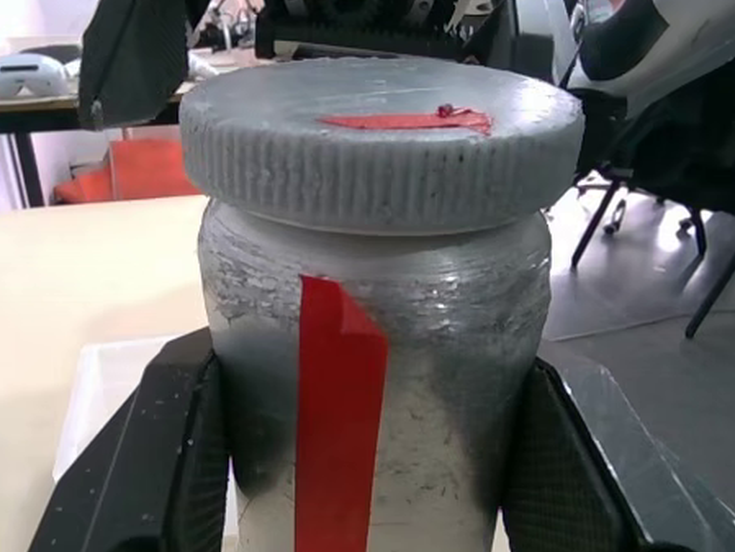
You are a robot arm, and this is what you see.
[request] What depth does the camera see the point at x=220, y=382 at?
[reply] That's 8.1 centimeters.
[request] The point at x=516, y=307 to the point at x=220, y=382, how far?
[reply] ~3.8 centimeters
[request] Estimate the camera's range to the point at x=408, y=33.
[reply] Depth: 18.4 centimeters.
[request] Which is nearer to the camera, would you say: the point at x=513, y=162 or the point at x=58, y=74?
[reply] The point at x=513, y=162 is the nearer one.
